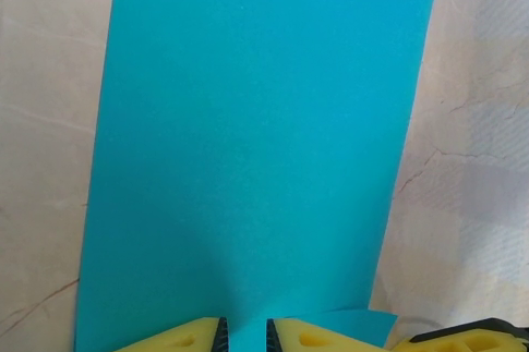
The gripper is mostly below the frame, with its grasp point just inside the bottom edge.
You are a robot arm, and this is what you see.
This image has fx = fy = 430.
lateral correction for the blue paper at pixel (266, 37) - right 0.4 centimetres
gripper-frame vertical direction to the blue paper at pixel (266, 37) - up
